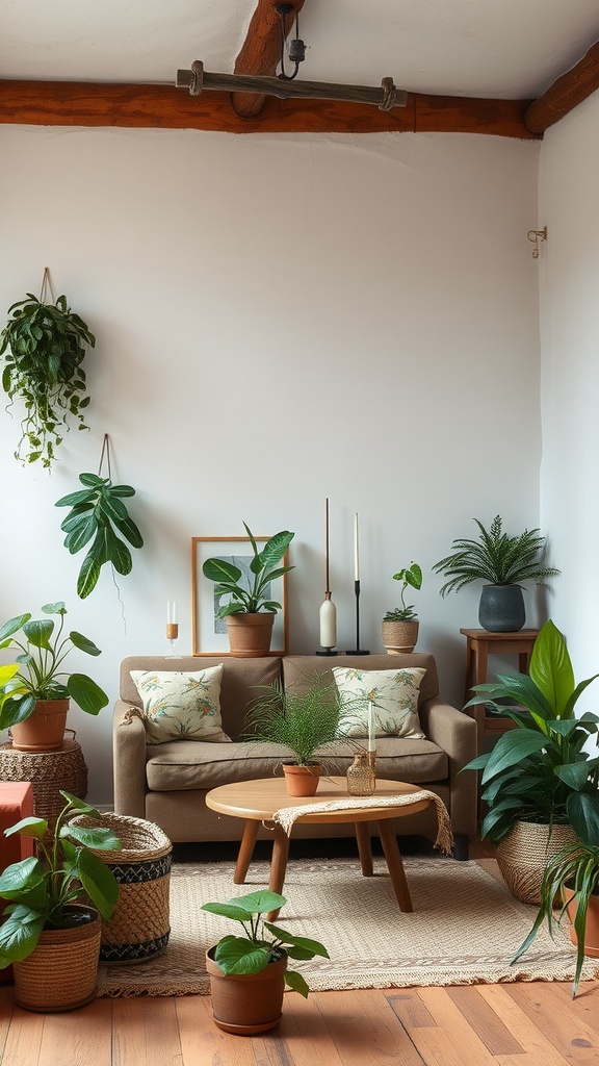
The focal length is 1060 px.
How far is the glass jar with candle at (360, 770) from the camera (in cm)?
376.6
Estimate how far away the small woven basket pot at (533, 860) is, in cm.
374.2
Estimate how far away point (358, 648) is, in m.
5.15
